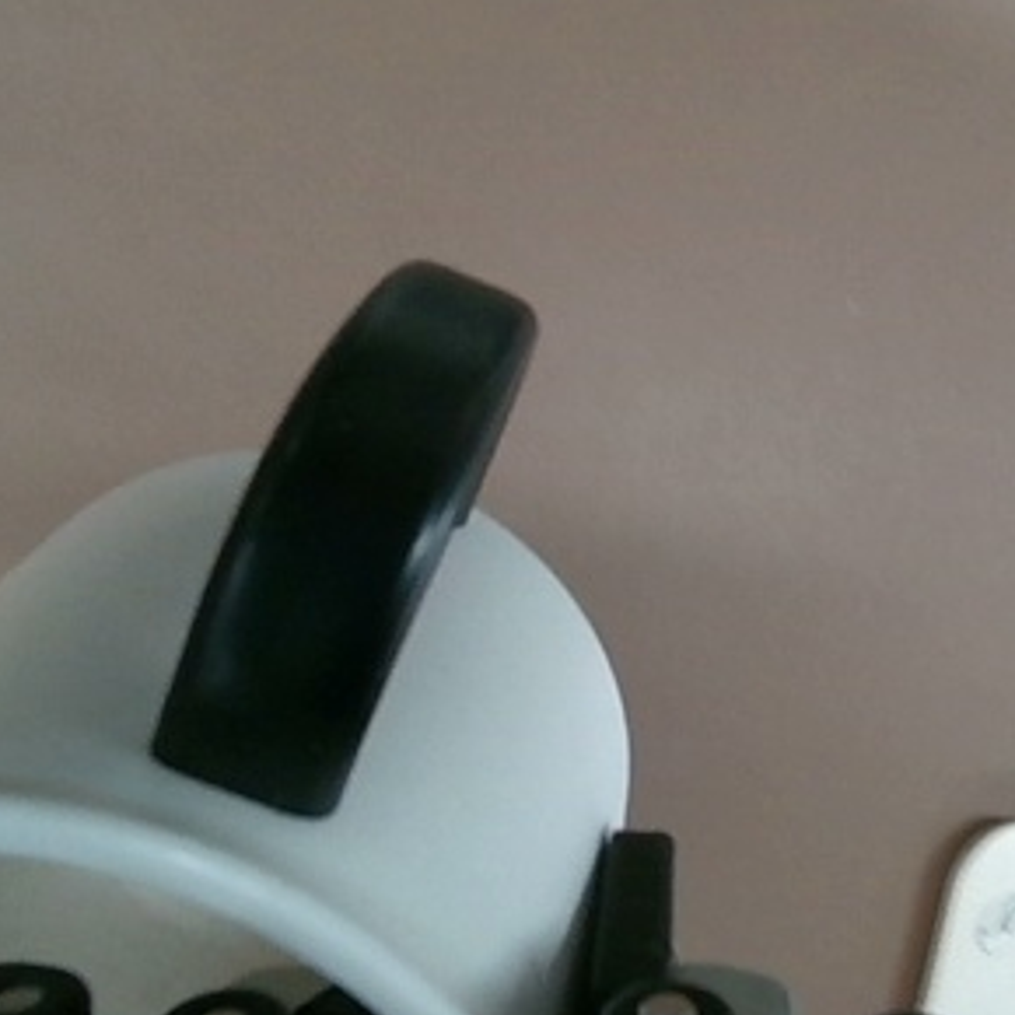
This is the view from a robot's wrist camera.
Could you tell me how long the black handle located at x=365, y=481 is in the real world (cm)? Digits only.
4.9
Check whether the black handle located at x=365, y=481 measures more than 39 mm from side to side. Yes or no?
No
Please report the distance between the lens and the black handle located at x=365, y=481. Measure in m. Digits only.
0.109
